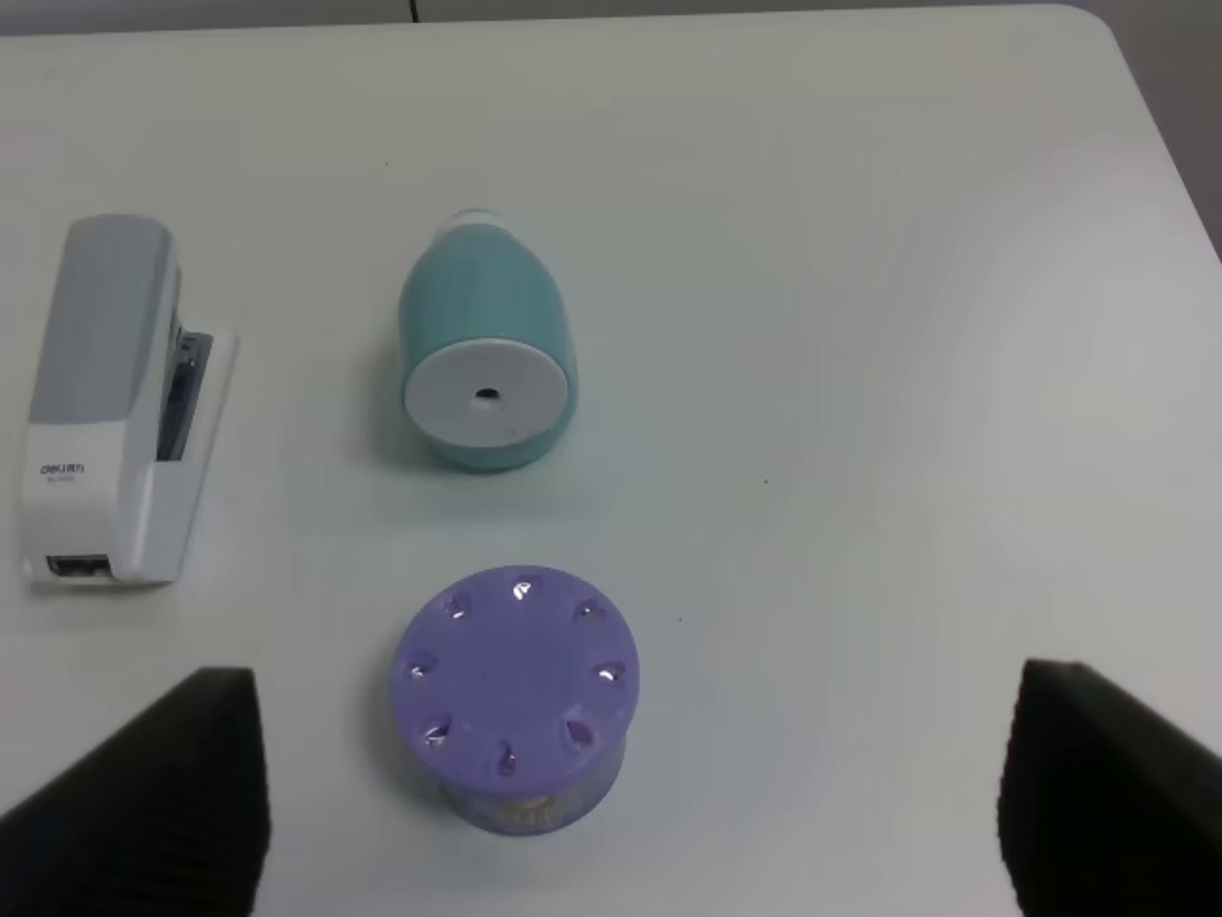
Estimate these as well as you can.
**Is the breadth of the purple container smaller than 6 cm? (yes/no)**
No

